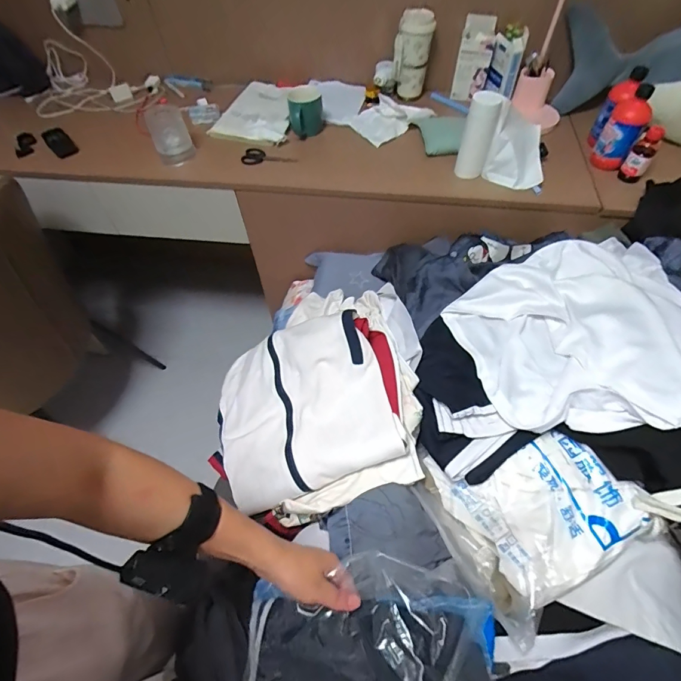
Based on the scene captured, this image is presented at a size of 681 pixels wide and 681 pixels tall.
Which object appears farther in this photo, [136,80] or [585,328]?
[136,80]

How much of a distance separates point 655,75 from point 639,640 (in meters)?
1.14

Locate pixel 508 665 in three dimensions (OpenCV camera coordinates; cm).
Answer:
(20.1, 39.0, 46.8)

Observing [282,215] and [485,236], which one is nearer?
[485,236]

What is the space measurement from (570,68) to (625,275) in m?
0.63

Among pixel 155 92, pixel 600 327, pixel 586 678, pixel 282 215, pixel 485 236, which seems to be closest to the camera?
pixel 586 678

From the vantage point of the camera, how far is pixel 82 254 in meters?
1.20

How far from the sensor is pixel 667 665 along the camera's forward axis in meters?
0.47

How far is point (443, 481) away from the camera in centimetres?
58.9

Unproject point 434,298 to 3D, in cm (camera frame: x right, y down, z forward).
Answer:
(18.4, -8.1, 76.2)

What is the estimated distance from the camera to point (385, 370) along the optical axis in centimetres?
65.1

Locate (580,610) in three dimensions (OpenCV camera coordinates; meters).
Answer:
(0.311, 0.350, 0.506)

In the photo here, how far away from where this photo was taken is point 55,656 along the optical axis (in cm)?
38.5

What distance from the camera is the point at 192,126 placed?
41.11 inches

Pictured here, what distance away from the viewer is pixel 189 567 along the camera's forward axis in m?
0.36

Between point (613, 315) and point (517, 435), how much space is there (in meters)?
0.26

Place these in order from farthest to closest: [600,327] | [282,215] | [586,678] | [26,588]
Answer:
[282,215]
[600,327]
[586,678]
[26,588]

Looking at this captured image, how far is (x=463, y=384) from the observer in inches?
23.77

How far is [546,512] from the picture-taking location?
20.24 inches

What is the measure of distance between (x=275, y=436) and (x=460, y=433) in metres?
0.31

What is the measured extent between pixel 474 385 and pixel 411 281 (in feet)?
0.93

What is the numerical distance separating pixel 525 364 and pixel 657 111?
2.426 ft

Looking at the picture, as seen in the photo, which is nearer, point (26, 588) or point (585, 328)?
point (26, 588)
